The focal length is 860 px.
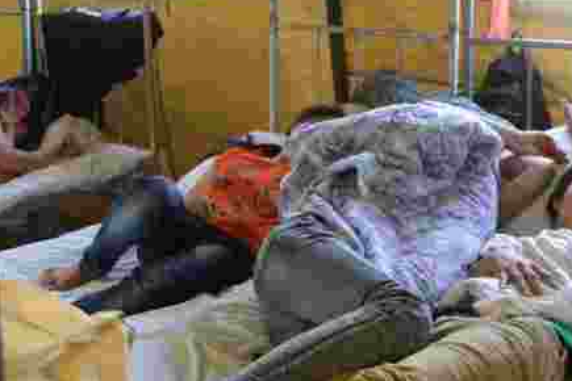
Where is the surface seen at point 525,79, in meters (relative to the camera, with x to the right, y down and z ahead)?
(0.89, -0.42, 3.20)

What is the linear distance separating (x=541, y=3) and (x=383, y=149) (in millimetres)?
1329

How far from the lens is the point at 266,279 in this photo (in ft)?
6.61

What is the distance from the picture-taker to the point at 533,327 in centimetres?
179

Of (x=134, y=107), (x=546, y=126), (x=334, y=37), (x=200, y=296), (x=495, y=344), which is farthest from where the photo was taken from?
(x=134, y=107)

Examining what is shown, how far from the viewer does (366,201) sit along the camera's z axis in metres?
2.29

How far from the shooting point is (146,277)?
2.32 metres

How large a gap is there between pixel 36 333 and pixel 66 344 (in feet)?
0.28

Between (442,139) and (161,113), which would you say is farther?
(161,113)

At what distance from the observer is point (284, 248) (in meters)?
1.97

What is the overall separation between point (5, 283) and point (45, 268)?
1567 mm

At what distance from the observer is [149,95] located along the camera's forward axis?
3.56m

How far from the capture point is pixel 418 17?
3.57 meters

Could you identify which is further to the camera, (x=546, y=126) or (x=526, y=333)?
(x=546, y=126)

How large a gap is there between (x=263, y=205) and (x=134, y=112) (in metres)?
2.43

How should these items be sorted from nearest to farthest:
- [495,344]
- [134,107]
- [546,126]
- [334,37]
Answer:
[495,344] < [546,126] < [334,37] < [134,107]

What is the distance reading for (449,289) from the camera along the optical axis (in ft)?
7.01

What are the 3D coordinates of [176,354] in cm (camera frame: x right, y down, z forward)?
(-25, 37, 204)

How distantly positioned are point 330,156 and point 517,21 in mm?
1363

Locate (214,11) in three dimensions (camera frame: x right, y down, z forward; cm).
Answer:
(-35, -89, 423)

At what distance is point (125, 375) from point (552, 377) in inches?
41.3

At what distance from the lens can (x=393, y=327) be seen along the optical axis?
1773 mm

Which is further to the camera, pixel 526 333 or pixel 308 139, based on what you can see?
pixel 308 139
